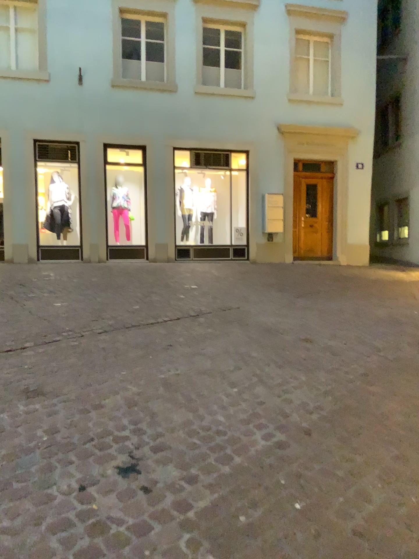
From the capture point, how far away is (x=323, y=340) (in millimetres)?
4312

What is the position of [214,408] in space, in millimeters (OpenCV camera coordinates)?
(32, 828, 2826)

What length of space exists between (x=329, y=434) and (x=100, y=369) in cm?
171

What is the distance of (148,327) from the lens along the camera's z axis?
4.53m

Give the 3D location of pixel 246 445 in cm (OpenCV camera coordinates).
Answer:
(20, 90, 241)

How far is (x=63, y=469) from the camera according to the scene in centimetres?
214

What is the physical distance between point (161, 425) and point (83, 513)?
0.77m

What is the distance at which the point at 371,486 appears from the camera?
2066 mm

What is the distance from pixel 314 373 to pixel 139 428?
59.2 inches

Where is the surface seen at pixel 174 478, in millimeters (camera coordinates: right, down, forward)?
(-156, 937, 2107)

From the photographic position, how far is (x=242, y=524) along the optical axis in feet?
5.95

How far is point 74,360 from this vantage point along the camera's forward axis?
358 centimetres

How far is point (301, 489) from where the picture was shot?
2.05 meters

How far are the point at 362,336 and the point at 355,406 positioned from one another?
1.70 metres

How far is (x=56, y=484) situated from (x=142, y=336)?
2.24m

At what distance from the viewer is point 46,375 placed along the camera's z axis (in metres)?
3.25

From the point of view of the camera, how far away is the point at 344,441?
248 cm
